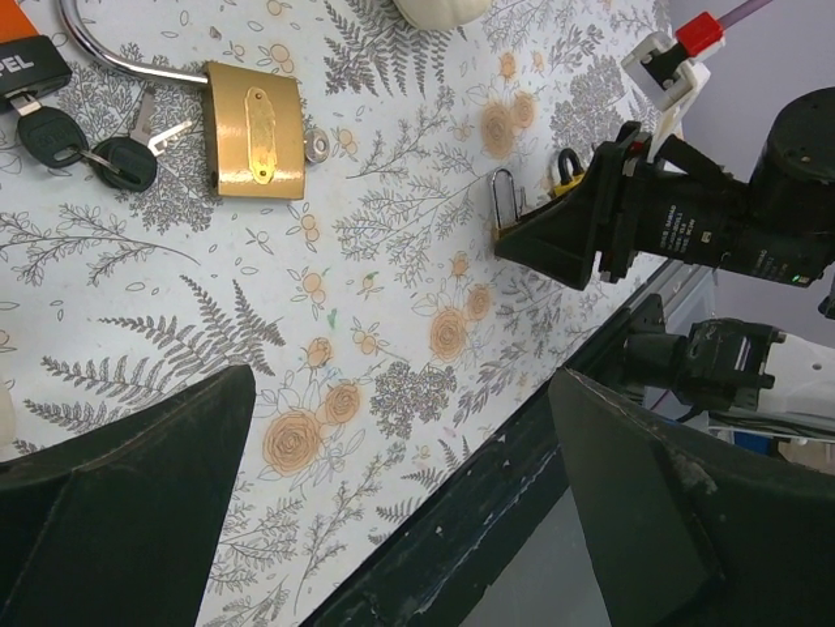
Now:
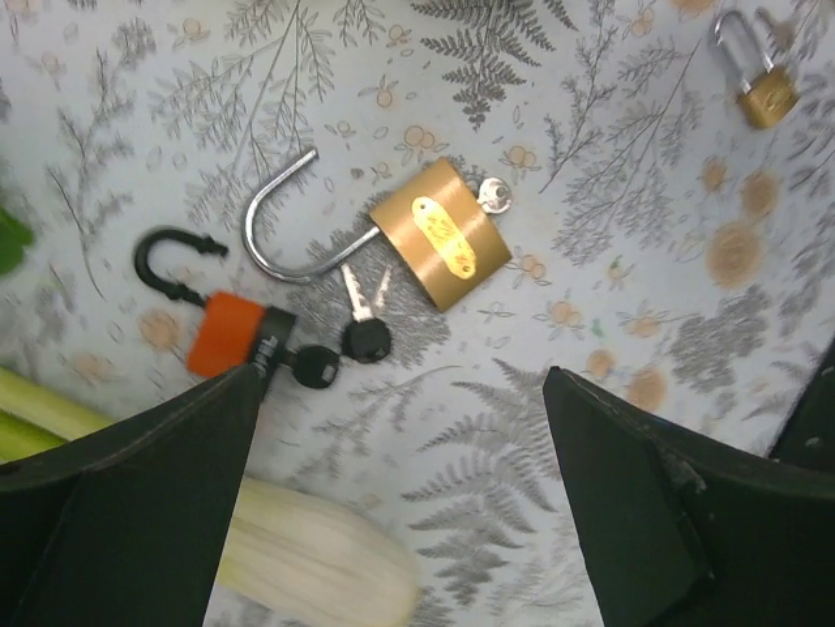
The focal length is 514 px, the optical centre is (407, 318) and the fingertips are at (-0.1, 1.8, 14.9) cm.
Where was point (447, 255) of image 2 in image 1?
[253, 148]
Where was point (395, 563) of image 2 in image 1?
out of view
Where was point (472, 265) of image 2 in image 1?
[269, 176]
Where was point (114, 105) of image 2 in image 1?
out of view
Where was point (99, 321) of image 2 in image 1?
out of view
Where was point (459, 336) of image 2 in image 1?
[216, 237]
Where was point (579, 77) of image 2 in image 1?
[412, 127]
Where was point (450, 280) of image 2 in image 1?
[244, 172]
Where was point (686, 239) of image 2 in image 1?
[425, 297]
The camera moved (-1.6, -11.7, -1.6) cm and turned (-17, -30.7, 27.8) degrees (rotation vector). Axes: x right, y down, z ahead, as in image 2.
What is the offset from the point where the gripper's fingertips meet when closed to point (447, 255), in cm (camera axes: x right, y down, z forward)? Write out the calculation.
Same point in image 1: (253, 148)
Lens distortion: small
With the camera's turn undone = (253, 148) rotated by (17, 30.7, -27.8) degrees = (418, 10)
Parallax in y = 10 - 255 = -245 px
Pixels from centre = 10 - 318 = -308 px
Depth = (focal length * move down - pixels from centre * move ahead) / parallax = (514 * (-11.7) - (-308) * (-1.6)) / (-245) = (-6013.8 - 492.8) / (-245) = -6506.6 / (-245) = 26.6 cm
Right of the camera = (x - centre x) * depth / focal length = (447 - 407) * 26.6 / 514 = 2.1 cm
Down from the camera = (y - centre y) * depth / focal length = (255 - 318) * 26.6 / 514 = -3.3 cm
From the fingertips = (right, down, depth) - fingertips = (2.1, -3.3, 26.6) - (-0.1, 1.8, 14.9) = (2.2, -5.1, 11.7) cm
If I closed now, would that point be between the fingertips? no
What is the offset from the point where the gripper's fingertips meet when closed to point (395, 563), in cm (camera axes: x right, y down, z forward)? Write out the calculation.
Same point in image 1: out of view, so can't triangulate
Depth ~ 26.3 cm
Right of the camera ~ -0.6 cm
Down from the camera ~ 12.7 cm
From the fingertips = (right, down, depth) - fingertips = (-0.6, 12.7, 26.3) - (-0.1, 1.8, 14.9) = (-0.5, 10.9, 11.4) cm
If I closed now, would that point be between the fingertips? no
